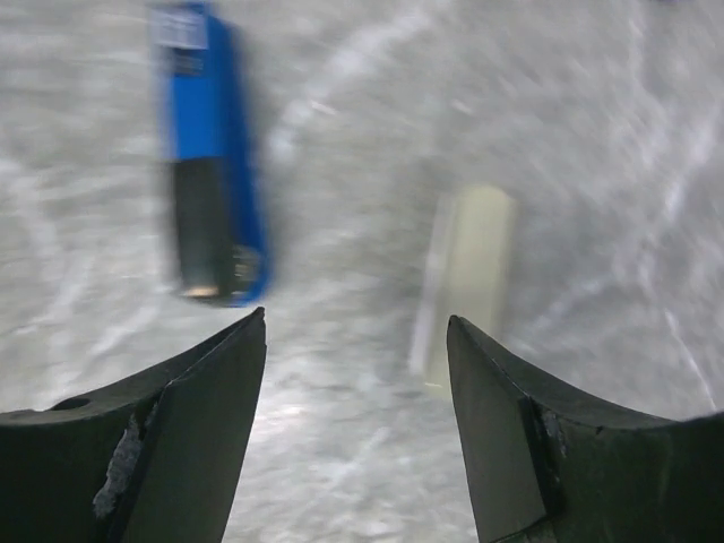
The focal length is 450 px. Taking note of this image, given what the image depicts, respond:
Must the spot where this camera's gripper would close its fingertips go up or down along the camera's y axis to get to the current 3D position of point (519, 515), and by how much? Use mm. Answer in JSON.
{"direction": "down", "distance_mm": 25}

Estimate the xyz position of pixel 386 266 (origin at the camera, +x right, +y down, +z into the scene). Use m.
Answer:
(0.009, -0.001, 0.248)

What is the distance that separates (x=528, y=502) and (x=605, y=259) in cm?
21.3

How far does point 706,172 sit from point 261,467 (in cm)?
30.3

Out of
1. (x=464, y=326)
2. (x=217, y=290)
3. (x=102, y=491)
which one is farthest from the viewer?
(x=217, y=290)

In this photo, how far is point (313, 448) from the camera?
25.2 centimetres

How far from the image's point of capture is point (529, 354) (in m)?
0.252

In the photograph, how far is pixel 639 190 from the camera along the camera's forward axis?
24.9 centimetres

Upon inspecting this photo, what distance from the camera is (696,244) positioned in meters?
0.251

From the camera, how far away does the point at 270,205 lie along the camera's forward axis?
24.5 centimetres

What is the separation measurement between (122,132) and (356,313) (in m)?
0.162

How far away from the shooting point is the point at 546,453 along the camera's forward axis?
0.213 ft

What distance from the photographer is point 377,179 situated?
0.805 feet

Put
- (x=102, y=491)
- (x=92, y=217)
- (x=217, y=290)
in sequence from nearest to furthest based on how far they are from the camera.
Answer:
(x=102, y=491), (x=217, y=290), (x=92, y=217)

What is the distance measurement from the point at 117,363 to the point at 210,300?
0.099 m

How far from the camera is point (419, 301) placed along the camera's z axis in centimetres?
24.9

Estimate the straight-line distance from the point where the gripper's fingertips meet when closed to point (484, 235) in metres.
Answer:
0.089

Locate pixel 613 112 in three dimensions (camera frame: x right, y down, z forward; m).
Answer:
(0.136, -0.087, 0.246)

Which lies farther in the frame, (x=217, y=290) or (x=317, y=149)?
(x=317, y=149)

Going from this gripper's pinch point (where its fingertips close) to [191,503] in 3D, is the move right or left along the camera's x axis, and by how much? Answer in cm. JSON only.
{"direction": "left", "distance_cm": 3.1}

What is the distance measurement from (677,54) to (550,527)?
27.7 cm

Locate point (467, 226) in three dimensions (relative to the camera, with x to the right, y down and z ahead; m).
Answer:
(0.045, -0.020, 0.207)

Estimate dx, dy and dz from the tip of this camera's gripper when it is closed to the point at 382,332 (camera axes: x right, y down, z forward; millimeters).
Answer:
(12, 17, 101)

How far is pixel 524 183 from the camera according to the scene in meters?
0.247

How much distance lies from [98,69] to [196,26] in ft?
0.249

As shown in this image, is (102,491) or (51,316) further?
(51,316)

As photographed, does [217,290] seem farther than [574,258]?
No
